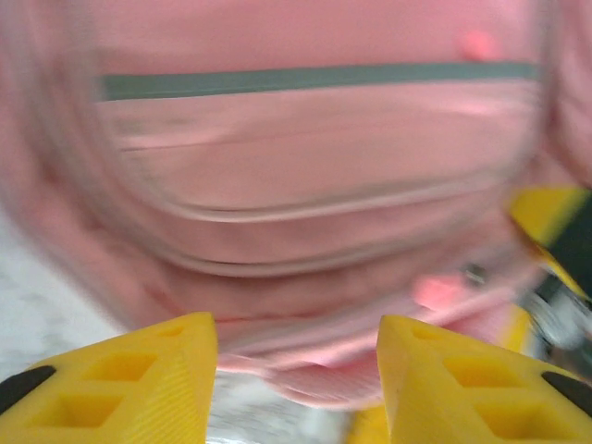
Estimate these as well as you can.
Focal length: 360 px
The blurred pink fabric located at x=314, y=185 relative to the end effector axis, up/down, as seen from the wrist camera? 0.5 centimetres up
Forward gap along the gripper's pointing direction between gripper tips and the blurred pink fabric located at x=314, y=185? Roughly 8.4 centimetres
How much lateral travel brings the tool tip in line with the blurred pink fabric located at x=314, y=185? 0.7 centimetres to the right
